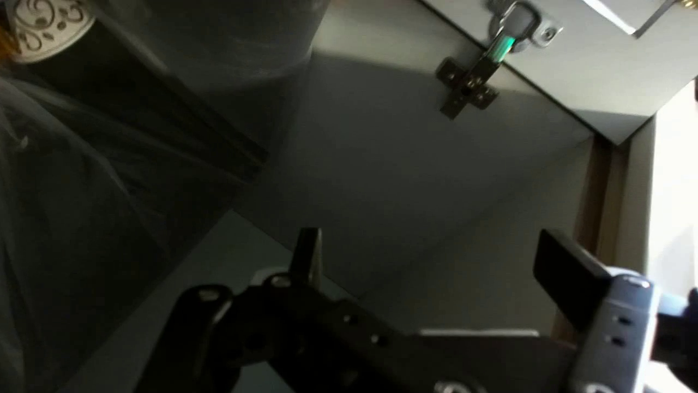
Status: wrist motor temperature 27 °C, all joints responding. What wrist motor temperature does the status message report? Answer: The reported wrist motor temperature is 27 °C.
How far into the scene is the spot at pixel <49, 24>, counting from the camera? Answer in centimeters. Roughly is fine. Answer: 33 cm
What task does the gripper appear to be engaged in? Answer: The gripper appears to be reaching into an open cabinet or similar compartment.
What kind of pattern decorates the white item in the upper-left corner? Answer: Dark swirling scrolls
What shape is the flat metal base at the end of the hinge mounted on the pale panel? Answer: The base is shaped like a cross.
